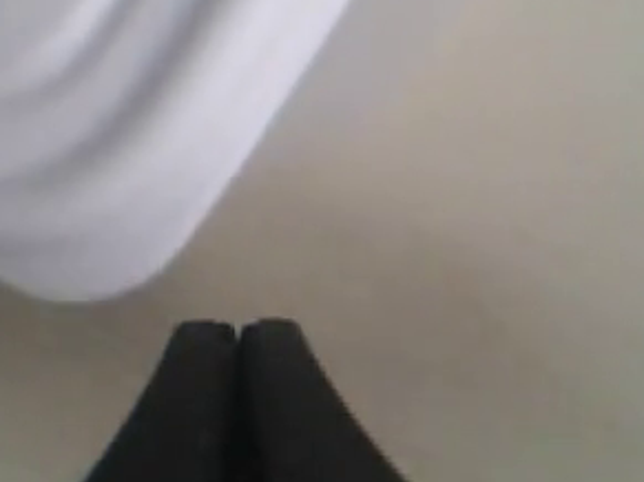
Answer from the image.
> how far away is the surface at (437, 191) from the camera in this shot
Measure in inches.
about 5.5 inches
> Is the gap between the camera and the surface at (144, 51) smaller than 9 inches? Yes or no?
yes
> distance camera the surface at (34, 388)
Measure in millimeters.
about 170 millimeters
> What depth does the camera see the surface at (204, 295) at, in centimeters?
about 15.6 centimeters
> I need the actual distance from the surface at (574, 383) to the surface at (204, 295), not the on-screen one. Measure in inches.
about 2.0 inches
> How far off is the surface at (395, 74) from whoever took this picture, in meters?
about 0.141 meters
